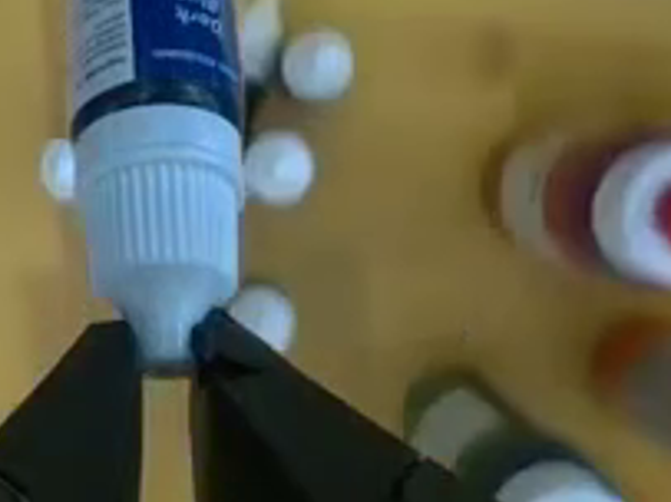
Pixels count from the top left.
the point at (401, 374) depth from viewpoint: 32.6 cm
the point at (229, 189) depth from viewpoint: 10.7 cm
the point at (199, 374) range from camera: 10.0 cm
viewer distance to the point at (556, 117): 32.4 cm
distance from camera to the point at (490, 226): 32.5 cm
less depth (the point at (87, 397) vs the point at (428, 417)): The point at (87, 397)
